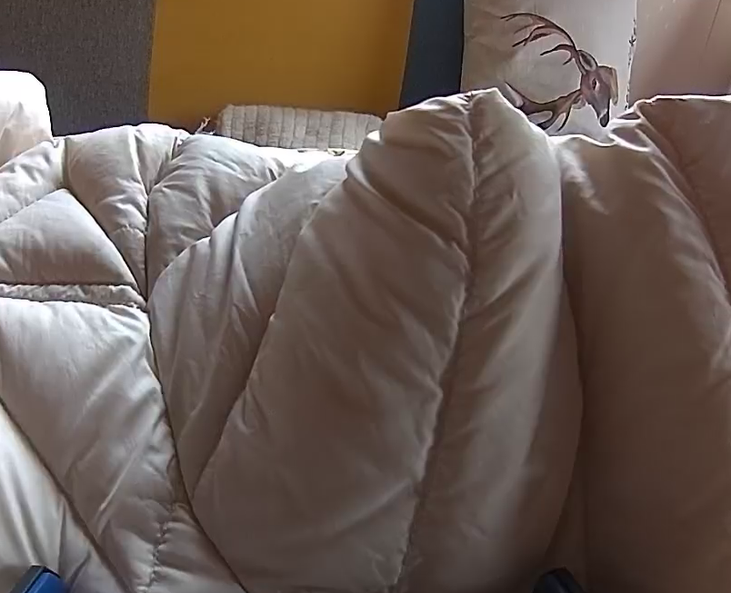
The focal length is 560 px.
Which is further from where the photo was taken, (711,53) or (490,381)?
(711,53)

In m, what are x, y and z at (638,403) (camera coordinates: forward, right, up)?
(0.093, 0.050, -0.017)

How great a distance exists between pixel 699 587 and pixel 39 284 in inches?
6.10

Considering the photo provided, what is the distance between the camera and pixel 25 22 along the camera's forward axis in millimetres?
704

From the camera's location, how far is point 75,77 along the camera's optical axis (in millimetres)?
758

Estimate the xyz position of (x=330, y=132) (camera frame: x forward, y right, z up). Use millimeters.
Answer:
(762, -44, 232)

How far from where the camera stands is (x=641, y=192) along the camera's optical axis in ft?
0.32

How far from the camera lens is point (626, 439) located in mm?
94

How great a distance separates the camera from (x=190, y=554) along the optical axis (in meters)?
0.09

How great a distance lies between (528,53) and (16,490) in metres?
0.84

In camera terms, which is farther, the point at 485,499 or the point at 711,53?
the point at 711,53

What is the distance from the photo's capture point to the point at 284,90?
32.71 inches

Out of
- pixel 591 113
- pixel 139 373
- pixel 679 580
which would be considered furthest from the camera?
pixel 591 113

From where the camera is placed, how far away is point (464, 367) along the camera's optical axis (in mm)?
91

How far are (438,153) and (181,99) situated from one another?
0.82 meters

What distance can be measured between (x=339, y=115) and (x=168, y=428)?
757 mm

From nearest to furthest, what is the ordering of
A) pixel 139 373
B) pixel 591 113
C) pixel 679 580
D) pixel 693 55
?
pixel 679 580, pixel 139 373, pixel 591 113, pixel 693 55

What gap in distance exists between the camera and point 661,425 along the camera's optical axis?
89mm

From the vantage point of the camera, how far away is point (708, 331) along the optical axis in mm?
86

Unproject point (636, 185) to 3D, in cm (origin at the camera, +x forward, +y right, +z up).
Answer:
(9.9, 5.3, 2.4)

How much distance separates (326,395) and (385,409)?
0.40 inches

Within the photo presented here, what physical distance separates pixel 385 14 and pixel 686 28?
91.2 centimetres

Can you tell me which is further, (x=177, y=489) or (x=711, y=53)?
(x=711, y=53)
